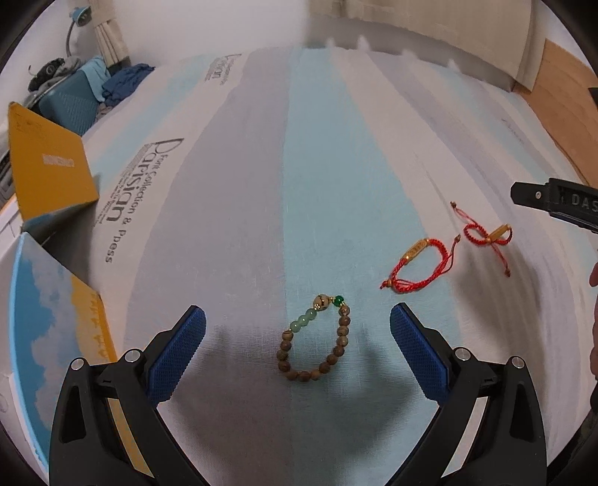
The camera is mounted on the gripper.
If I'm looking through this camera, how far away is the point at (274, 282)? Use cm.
19.0 centimeters
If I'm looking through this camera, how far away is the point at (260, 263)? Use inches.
7.9 inches
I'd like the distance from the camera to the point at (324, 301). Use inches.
6.8 inches
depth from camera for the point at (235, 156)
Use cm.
29.8 centimeters
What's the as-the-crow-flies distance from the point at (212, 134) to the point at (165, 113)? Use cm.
24.5 centimeters
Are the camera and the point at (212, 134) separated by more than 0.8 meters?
no
